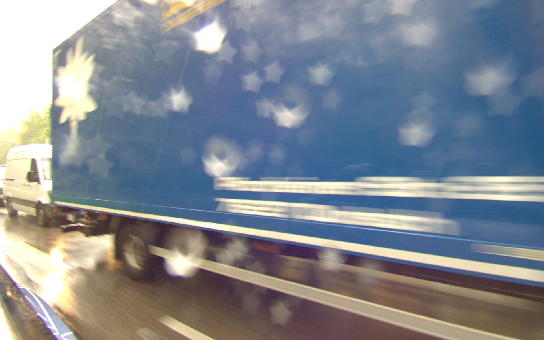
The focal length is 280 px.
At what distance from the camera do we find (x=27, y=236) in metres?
9.05

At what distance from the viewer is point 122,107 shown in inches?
149

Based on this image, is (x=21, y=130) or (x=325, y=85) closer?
(x=325, y=85)

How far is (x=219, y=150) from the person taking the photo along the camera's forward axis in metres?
2.72

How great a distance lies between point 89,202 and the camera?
15.0ft

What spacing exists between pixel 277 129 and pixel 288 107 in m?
0.19

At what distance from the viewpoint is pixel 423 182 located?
5.57 ft

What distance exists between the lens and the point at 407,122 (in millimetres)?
1751

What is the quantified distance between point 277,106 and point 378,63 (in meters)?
0.79

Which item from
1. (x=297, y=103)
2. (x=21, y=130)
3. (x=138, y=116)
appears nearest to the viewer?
(x=297, y=103)

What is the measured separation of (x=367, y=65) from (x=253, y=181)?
1.22 m

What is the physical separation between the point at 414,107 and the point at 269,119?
3.66ft

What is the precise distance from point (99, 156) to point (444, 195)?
4.42 meters

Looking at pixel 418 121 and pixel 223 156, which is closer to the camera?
pixel 418 121

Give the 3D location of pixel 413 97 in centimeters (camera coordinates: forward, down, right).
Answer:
(172, -43, 89)

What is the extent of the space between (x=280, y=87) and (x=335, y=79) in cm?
49

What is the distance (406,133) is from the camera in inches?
69.0

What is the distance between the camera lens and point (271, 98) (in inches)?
93.2

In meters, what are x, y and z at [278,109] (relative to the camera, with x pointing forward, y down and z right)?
(2.26, -0.46, 0.08)

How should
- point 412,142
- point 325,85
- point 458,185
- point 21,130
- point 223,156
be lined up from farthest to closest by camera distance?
point 21,130 → point 223,156 → point 325,85 → point 412,142 → point 458,185

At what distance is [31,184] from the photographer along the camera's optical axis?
8.78 m

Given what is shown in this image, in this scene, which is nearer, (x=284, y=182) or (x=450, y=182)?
(x=450, y=182)

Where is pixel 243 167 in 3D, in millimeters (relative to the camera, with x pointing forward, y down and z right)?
(2484, -15, -213)
